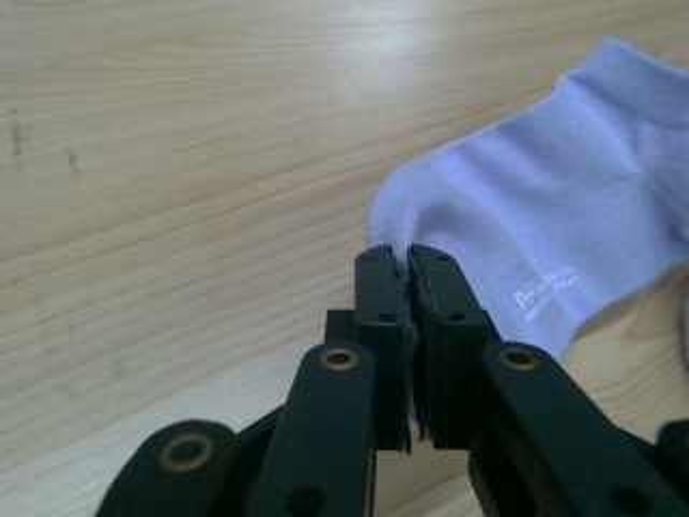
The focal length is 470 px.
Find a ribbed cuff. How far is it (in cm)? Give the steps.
Pixel: (677, 98)
Edge pixels: (642, 115), (659, 62)
Size in the image = √((659 − 642)² + (115 − 62)²) = 56 px
Physical size ≈ 1.7 cm
Distance from the camera = focal length × physical size ÷ size in the image = 470 × 1.7 ÷ 56 = 14.3 cm
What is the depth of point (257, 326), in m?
0.176
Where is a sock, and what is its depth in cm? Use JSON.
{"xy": [606, 188], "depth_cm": 16.8}
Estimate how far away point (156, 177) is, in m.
0.203
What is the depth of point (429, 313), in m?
0.080
